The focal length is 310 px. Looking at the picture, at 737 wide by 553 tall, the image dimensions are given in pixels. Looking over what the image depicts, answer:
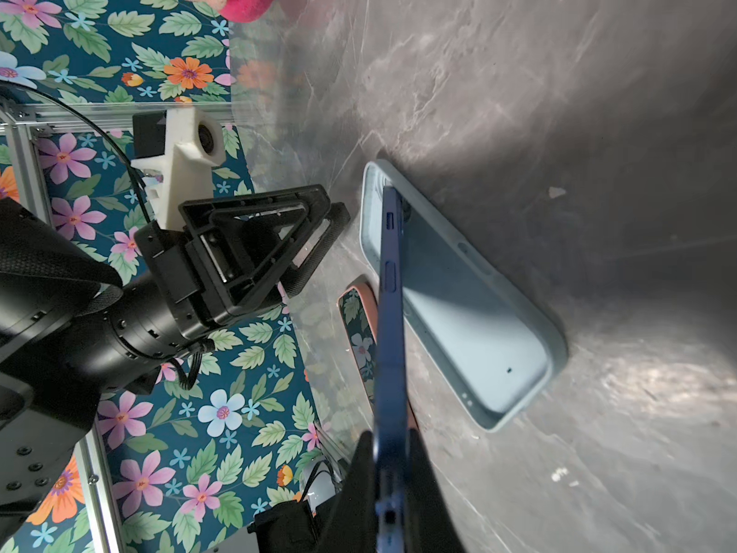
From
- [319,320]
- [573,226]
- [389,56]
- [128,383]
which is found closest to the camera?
[573,226]

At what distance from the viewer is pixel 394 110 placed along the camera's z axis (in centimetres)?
17.4

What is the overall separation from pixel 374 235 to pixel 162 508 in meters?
0.735

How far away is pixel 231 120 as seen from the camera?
78.5cm

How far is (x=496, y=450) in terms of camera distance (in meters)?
0.168

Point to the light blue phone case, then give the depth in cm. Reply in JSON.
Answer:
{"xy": [465, 325], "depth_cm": 16.0}

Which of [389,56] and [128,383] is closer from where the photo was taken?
[389,56]

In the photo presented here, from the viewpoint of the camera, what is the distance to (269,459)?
72.3 centimetres

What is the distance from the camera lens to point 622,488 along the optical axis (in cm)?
10.8

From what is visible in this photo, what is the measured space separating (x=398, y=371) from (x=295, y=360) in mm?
736

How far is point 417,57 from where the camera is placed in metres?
0.147

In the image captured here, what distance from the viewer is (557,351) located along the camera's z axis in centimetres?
11.3

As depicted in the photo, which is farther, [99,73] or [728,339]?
[99,73]

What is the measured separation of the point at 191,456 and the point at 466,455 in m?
0.685

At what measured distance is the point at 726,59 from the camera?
2.42 inches

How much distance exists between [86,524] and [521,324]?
84.6cm

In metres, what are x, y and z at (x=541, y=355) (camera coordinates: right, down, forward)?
(0.071, 0.030, 0.124)

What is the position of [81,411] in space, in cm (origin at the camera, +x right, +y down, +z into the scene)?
(-18.2, 8.0, 21.2)
